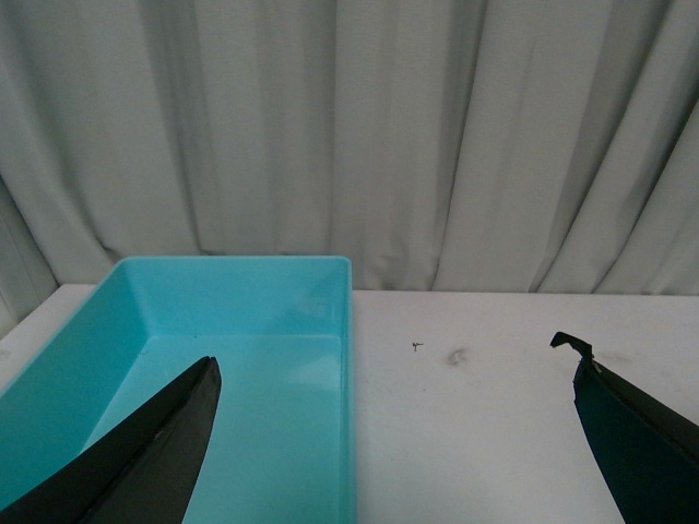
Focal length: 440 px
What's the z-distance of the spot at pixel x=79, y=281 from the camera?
About 58.9 cm

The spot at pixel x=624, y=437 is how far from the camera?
About 8.3 cm

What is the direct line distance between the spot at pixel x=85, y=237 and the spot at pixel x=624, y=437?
About 59.0 cm

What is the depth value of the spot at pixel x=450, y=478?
About 35.5 cm

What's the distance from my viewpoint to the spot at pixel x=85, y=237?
About 53.2 cm

